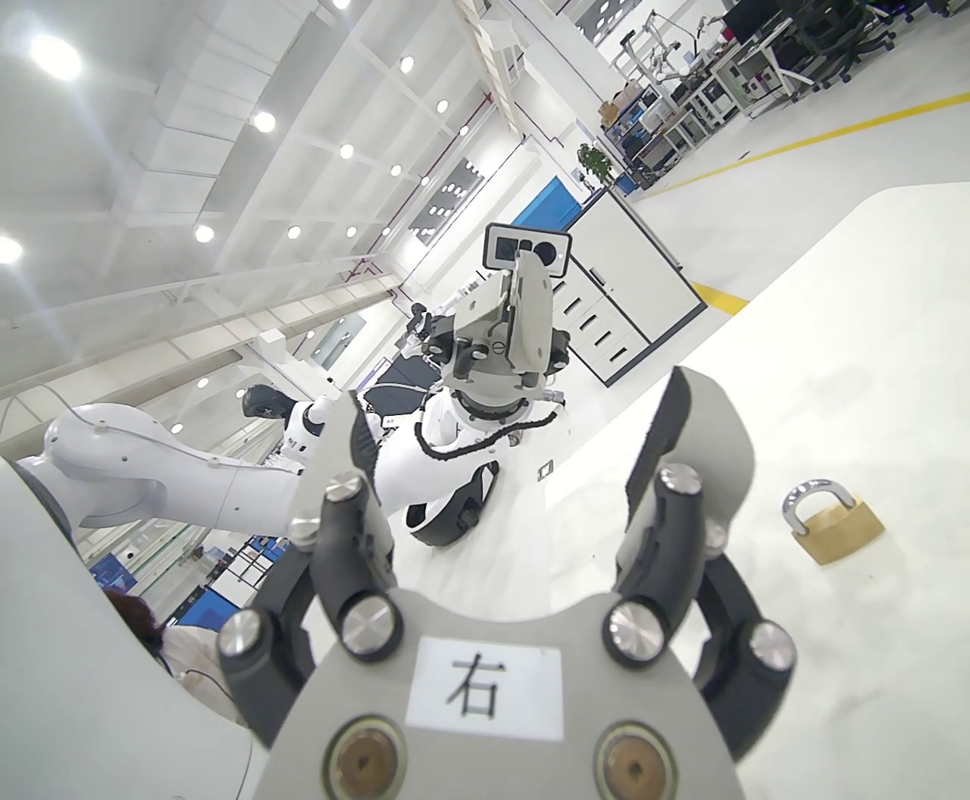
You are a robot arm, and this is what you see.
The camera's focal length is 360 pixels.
Does the lock measure less than 7 centimeters from side to side? Yes or no? Yes.
Which one is more distant from the lens: the lock or the table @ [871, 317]? table
